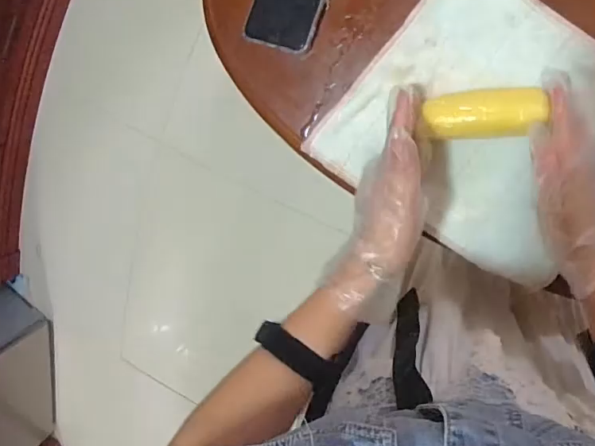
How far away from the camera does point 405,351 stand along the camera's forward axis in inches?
17.35

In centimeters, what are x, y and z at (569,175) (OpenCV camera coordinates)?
(21.6, -3.9, 34.6)

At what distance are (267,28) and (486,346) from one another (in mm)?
377

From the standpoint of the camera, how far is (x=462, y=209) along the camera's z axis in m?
0.443

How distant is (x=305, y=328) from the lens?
0.372 metres

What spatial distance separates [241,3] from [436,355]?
0.400 meters

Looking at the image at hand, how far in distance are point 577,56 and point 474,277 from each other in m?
0.300

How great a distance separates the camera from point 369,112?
0.456 metres

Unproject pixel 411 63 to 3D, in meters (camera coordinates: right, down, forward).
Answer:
(0.100, -0.150, 0.434)

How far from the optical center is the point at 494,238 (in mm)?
439

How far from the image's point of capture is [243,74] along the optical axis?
19.75 inches

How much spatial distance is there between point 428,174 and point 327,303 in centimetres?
16.1

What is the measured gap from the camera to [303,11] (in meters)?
0.451

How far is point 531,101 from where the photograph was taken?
377mm

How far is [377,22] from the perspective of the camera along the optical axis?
1.436 feet

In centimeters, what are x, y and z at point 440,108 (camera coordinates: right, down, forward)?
(12.2, -10.1, 40.9)
